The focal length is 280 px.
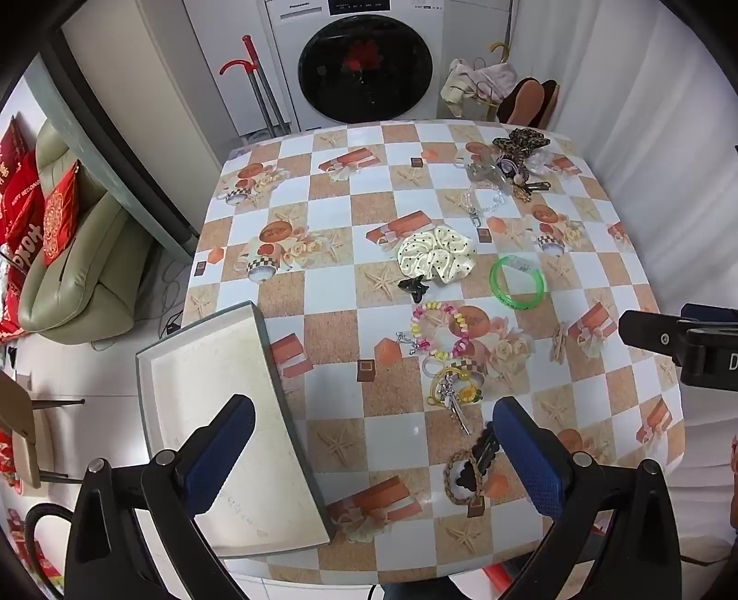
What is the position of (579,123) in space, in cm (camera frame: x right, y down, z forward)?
(61.9, -57.5, 52.8)

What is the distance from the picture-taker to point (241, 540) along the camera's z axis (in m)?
0.240

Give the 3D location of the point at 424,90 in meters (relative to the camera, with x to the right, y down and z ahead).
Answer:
(0.205, -0.883, 0.845)

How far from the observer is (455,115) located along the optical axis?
828 mm

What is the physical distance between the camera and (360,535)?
0.818 ft

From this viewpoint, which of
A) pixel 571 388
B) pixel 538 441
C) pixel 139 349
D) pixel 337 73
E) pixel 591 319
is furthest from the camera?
pixel 139 349

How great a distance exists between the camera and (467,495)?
259mm

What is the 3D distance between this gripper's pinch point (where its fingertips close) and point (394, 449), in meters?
0.194

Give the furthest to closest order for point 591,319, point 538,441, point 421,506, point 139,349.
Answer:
point 139,349
point 591,319
point 421,506
point 538,441

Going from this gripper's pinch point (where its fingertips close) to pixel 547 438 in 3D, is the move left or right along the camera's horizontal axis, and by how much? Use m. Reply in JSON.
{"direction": "right", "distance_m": 0.056}

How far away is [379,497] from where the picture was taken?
10.52 inches

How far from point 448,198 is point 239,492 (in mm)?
501

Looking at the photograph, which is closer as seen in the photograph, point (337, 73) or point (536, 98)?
point (536, 98)

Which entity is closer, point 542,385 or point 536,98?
point 542,385

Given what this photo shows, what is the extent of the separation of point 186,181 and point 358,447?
1041mm

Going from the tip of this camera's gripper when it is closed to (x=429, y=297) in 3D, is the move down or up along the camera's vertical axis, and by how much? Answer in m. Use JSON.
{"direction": "up", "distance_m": 0.056}

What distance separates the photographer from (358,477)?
27.7 cm

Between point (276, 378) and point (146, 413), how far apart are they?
20.9 cm

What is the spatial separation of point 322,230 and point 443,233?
0.569 ft

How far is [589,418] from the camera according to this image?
0.899ft

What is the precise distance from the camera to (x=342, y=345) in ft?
1.094

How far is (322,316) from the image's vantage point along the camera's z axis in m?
0.348

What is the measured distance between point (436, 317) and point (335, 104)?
3.253 feet

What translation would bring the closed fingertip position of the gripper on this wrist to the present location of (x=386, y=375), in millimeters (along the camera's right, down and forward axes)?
(16, 34, 187)

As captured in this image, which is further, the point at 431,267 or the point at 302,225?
the point at 302,225

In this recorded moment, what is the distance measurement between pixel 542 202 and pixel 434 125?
26.1cm

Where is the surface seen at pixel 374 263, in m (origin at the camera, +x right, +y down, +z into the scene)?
(0.003, -0.069, 0.370)
